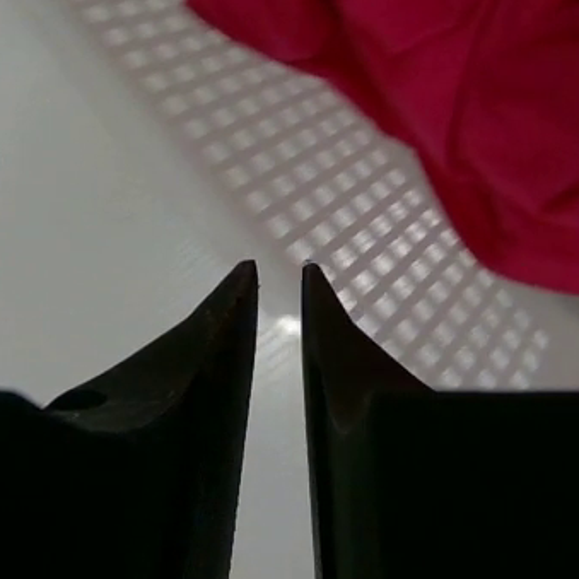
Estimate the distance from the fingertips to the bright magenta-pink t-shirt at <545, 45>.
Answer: The gap is 12.8 centimeters.
